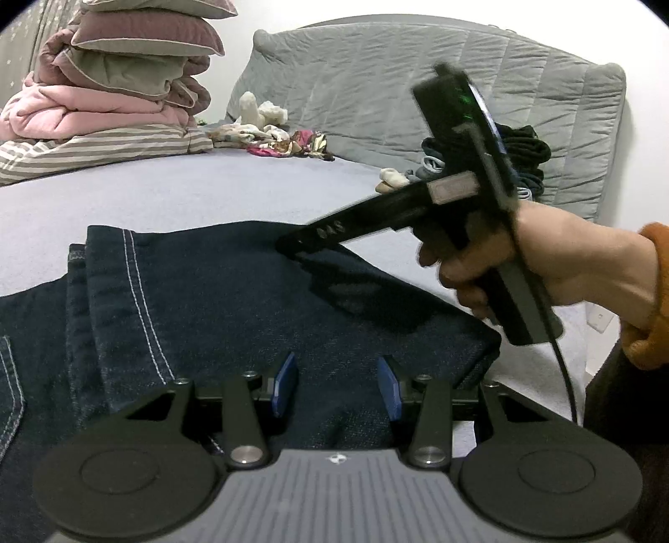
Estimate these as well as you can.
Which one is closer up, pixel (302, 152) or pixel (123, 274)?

Looks like pixel (123, 274).

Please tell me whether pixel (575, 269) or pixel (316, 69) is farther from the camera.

Farther: pixel (316, 69)

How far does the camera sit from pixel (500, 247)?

That's 159 millimeters.

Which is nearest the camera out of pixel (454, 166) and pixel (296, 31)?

Going with pixel (454, 166).

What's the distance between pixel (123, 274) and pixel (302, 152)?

They're about 896 millimeters apart.

